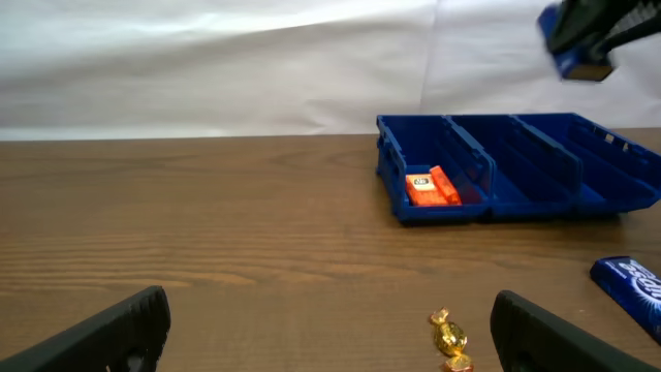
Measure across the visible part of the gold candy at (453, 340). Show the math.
Real size ≈ 2.4 cm
Edge pixels: (436, 346), (466, 336)
Apparent size = √((466 − 436)² + (346 − 336)²) = 32 px
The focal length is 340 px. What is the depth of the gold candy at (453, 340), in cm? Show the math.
Depth = focal length × real size ÷ apparent size = 340 × 2.4 ÷ 32 = 25.5 cm
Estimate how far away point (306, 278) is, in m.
0.33
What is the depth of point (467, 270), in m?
0.33
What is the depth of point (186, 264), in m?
0.34
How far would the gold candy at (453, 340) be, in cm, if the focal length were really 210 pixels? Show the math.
Depth = focal length × real size ÷ apparent size = 210 × 2.4 ÷ 32 = 15.8 cm
